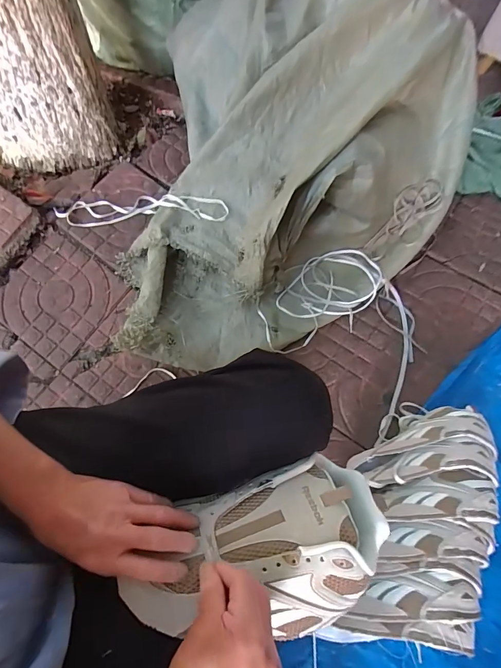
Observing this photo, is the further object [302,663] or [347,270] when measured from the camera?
[347,270]

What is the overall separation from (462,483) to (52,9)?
44.98 inches

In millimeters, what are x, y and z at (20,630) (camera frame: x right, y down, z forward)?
(-181, 233, 239)

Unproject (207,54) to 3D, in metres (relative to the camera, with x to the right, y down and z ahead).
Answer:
(-0.107, -0.625, 0.852)

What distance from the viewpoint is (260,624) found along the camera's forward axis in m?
0.217

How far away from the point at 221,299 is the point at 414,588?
0.601 m

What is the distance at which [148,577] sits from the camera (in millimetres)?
255

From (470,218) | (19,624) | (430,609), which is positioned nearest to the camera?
(19,624)

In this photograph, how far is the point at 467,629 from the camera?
485 mm

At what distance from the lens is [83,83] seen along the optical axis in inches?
32.58

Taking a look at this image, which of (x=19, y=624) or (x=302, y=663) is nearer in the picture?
(x=19, y=624)

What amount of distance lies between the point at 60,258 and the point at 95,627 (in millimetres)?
747

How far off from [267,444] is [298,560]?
0.319ft

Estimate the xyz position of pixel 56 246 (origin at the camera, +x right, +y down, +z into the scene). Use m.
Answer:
(-0.472, -0.206, 0.822)

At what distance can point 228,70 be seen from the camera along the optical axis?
832mm

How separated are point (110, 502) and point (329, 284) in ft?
2.296

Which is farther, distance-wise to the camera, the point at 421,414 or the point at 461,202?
the point at 461,202

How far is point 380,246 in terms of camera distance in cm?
90.6

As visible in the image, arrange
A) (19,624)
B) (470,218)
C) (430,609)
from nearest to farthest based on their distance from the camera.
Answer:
(19,624)
(430,609)
(470,218)

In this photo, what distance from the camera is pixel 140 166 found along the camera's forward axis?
94.4cm

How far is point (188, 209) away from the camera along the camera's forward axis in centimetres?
80.1

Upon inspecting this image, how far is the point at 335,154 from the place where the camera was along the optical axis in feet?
2.388

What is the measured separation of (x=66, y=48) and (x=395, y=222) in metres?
0.817
